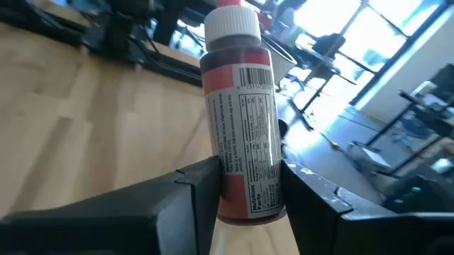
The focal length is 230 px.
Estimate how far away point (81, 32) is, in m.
0.480
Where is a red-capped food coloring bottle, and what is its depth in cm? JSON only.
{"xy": [235, 64], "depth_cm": 9.7}
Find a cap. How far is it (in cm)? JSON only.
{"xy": [232, 20], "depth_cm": 10.1}
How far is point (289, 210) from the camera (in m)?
0.093
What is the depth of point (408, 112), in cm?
283.3
